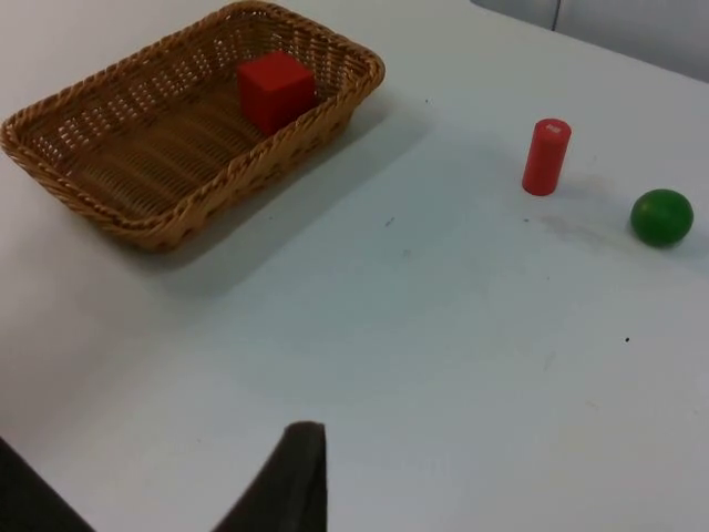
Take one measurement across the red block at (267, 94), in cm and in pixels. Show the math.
True span ≈ 7.3 cm
Edges: (240, 104), (314, 79)
Span in the image = √((314 − 240)² + (104 − 79)²) = 78 px
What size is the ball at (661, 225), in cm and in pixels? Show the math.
True span ≈ 4.3 cm
Edges: (661, 190), (661, 246)
Span in the image = 246 − 190 = 56 px
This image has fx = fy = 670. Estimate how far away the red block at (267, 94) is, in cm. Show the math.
Depth = focal length × true span ÷ span in the image = 670 × 7.3 ÷ 78 = 62.7 cm
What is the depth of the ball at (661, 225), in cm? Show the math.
Depth = focal length × true span ÷ span in the image = 670 × 4.3 ÷ 56 = 51.4 cm
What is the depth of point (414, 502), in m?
0.404
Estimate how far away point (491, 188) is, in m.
0.588
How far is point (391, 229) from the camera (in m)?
0.557
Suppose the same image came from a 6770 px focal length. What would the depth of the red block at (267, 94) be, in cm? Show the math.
Depth = focal length × true span ÷ span in the image = 6770 × 7.3 ÷ 78 = 633.6 cm
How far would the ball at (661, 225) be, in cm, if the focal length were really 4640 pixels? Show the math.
Depth = focal length × true span ÷ span in the image = 4640 × 4.3 ÷ 56 = 356.3 cm
